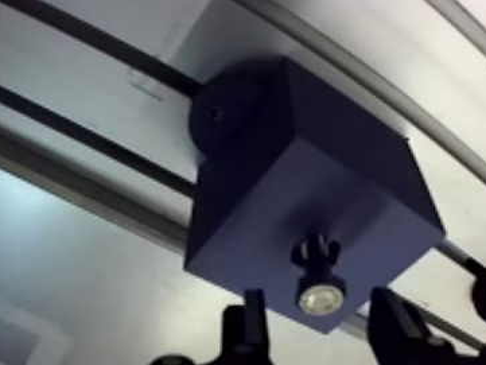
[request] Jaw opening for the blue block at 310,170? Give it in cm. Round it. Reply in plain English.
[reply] Close to 11 cm.
